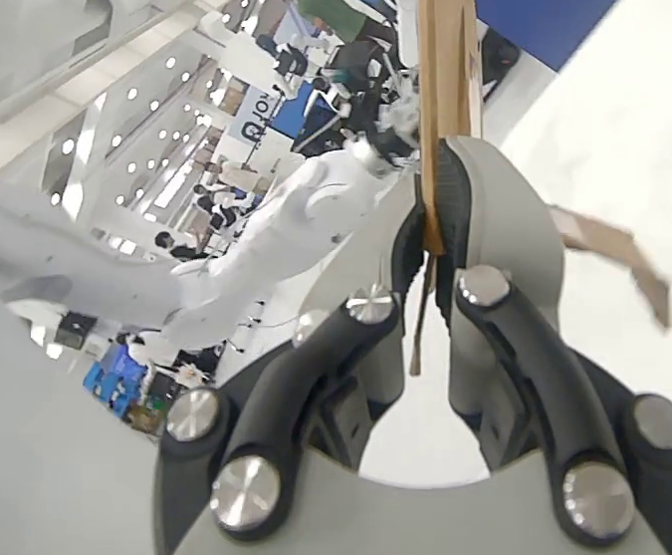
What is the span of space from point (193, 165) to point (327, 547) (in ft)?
21.486

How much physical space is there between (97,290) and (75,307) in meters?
0.033

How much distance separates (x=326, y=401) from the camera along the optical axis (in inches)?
3.16

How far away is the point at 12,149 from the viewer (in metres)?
5.357

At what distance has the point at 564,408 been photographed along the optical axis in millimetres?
68

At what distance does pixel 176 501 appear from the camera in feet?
0.243

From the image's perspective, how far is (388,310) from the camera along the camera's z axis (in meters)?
0.086

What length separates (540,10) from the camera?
1282 mm

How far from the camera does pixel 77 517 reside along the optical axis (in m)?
0.448

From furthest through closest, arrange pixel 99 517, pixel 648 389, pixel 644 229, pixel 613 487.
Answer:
pixel 99 517 → pixel 644 229 → pixel 648 389 → pixel 613 487

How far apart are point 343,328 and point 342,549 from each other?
3.2 centimetres

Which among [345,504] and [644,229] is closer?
[345,504]

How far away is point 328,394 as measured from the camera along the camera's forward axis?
0.263ft

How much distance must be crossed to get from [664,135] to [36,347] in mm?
641

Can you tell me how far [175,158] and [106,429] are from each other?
617.4 cm

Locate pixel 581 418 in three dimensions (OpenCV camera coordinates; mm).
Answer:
(34, 20, 67)

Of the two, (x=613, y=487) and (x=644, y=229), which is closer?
(x=613, y=487)

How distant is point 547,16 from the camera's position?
1292mm

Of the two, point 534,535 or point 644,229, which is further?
point 644,229

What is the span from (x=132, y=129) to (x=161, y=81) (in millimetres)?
701

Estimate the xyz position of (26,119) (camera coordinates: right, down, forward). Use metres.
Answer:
(-3.490, -1.772, 5.522)

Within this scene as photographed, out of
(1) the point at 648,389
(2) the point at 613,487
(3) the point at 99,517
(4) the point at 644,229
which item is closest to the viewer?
(2) the point at 613,487

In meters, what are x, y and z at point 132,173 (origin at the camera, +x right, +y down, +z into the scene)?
(-2.474, -1.289, 6.103)
